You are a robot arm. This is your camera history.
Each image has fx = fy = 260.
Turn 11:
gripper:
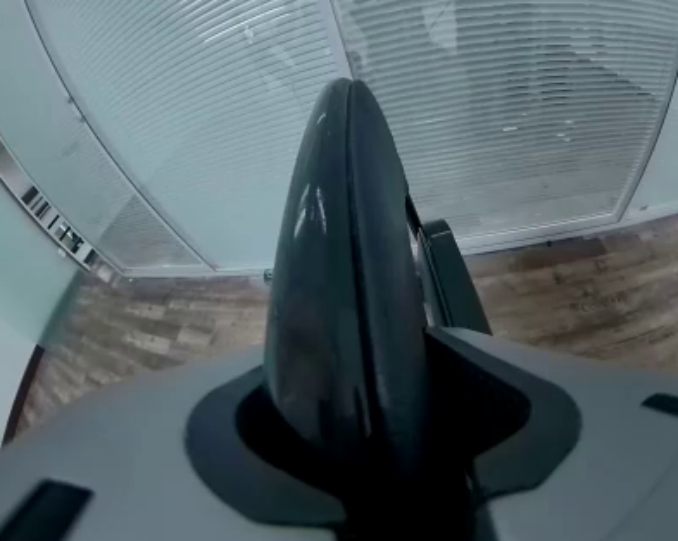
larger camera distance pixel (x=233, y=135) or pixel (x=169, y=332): Pixel (x=169, y=332).
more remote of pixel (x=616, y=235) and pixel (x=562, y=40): Pixel (x=616, y=235).
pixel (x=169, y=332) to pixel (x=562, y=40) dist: 87.0 in.
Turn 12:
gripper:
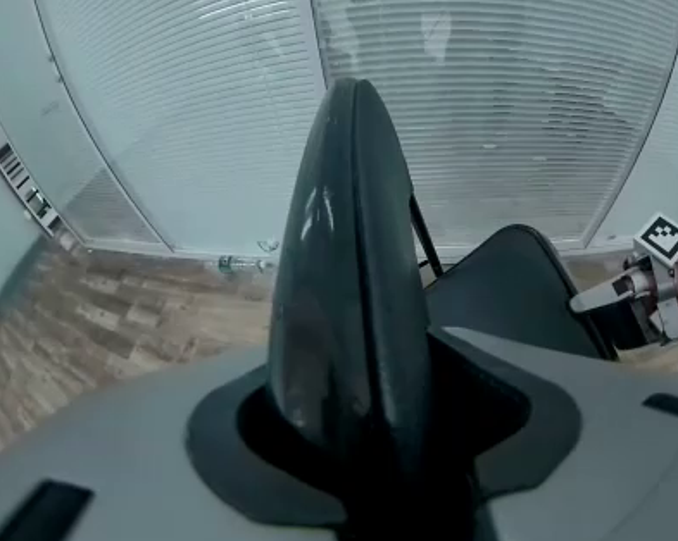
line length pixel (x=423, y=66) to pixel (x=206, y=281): 54.2 in.
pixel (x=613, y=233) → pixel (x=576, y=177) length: 20.2 in.
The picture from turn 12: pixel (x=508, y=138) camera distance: 24.4 in.
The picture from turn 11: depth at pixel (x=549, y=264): 37.2 in.
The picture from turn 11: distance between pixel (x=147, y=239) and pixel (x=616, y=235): 102.3 in.
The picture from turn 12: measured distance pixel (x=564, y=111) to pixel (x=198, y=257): 69.6 in.
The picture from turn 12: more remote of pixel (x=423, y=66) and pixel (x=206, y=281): Pixel (x=206, y=281).
